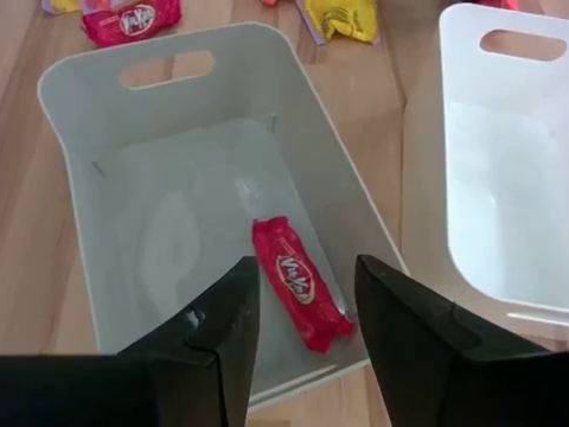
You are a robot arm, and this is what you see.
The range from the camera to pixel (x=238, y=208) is 10.2 in.
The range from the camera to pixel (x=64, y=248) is 9.5 in.
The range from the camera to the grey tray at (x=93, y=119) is 9.2 in.
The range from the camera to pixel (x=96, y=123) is 9.3 in.
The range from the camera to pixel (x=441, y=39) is 9.0 in.
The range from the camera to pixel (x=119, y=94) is 9.1 in.
